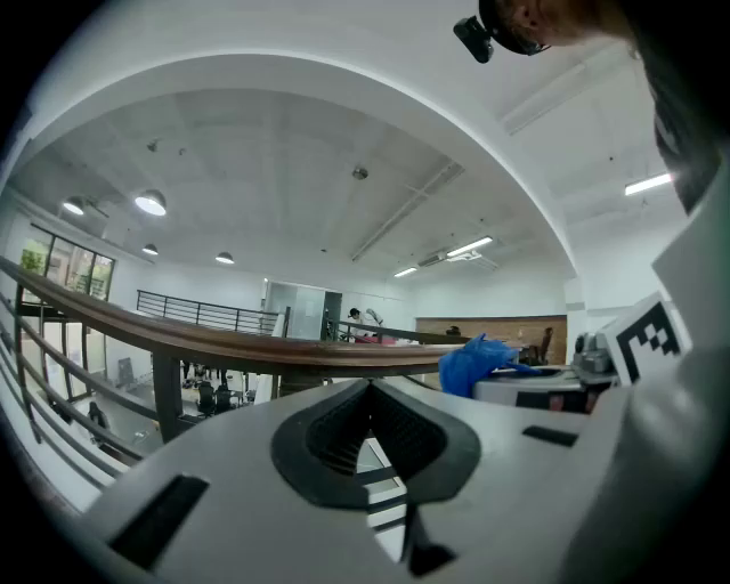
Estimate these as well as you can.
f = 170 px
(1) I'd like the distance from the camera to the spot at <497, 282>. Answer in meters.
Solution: 4.251 m
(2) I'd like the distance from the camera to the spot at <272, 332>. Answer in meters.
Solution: 5.853 m
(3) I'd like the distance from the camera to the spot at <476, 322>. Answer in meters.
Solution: 4.806 m
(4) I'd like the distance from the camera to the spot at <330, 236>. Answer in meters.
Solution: 5.570 m
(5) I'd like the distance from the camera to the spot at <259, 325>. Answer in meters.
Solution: 5.671 m
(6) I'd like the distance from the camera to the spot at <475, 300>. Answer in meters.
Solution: 4.920 m
